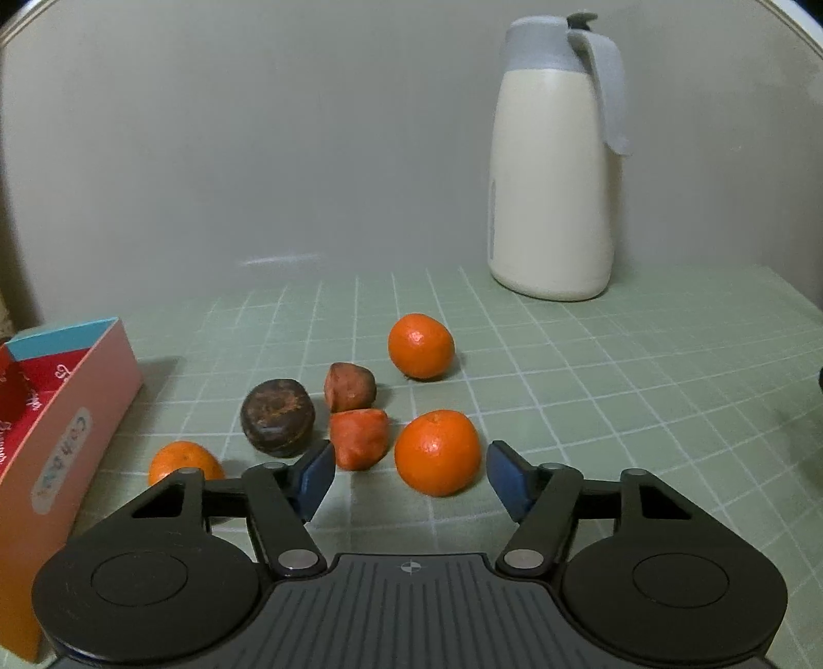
After trading the spots of the small orange located at <438, 446> and the dark brown wrinkled fruit located at <278, 409>, which way would the small orange located at <438, 446> have moved in the picture, right or left? left
Split the photo with one vertical cut so the small orange located at <438, 446> and the dark brown wrinkled fruit located at <278, 409> land in different parts: is the dark brown wrinkled fruit located at <278, 409> in the right or left part? left
